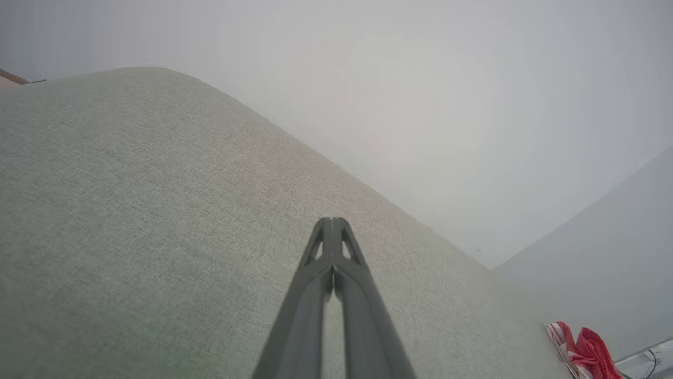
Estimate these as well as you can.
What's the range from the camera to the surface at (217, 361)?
Approx. 0.154 m.
